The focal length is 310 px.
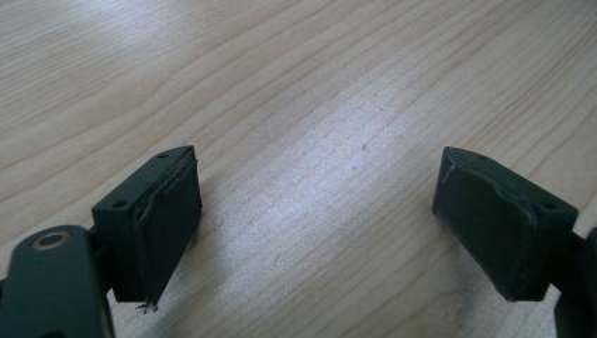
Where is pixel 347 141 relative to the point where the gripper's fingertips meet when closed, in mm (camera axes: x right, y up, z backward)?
(9, 12, -5)

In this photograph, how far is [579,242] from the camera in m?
0.06

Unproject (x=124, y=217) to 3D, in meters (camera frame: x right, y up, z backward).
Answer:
(-0.035, -0.010, -0.061)

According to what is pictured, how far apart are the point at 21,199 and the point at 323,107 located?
0.368 ft

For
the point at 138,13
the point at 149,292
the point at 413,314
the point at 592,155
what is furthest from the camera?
the point at 138,13

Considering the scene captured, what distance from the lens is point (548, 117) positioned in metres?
0.12

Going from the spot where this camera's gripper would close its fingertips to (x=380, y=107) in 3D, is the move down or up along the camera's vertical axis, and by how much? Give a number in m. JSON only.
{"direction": "up", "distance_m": 0.027}

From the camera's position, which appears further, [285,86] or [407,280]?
[285,86]

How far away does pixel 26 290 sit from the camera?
0.05 metres

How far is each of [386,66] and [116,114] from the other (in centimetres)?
11.3

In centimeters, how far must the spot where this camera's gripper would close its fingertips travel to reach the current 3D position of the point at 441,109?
5.7

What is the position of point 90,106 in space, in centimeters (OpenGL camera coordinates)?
(-8.3, 2.5, -12.1)

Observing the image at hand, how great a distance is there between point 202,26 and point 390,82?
89 millimetres

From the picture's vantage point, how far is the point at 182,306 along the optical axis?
0.301 feet

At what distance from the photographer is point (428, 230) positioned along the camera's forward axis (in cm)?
10.3

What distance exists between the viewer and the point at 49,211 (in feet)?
0.34

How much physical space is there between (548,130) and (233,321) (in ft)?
0.45

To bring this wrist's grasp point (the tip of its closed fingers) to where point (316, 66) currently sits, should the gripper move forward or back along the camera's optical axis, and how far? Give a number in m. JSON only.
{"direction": "forward", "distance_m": 0.020}

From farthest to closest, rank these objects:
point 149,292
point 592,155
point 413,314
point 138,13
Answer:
point 138,13 > point 592,155 > point 413,314 > point 149,292

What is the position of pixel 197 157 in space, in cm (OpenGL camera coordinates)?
(-3.7, 0.4, -11.2)

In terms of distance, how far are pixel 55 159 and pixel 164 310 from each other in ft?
0.23

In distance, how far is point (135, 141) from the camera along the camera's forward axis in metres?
0.11

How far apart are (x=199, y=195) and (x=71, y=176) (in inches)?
1.96

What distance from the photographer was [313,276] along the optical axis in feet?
0.32

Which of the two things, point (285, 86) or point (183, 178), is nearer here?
point (183, 178)

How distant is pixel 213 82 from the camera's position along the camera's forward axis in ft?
0.42

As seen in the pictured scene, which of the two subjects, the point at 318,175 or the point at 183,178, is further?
the point at 318,175
